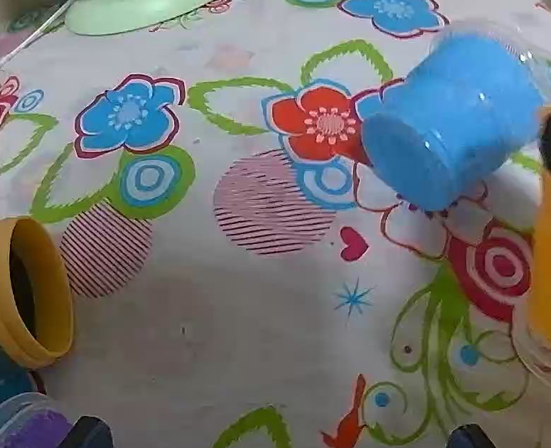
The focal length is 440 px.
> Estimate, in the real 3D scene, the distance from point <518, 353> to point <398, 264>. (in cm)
They're about 6.7 centimetres apart.
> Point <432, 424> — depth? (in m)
That's 0.149 metres.
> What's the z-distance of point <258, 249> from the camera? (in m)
It's 0.200 metres away.
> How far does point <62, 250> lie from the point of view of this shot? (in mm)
I'd say 212 millimetres.
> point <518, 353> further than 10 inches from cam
no
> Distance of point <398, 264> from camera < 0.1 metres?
no
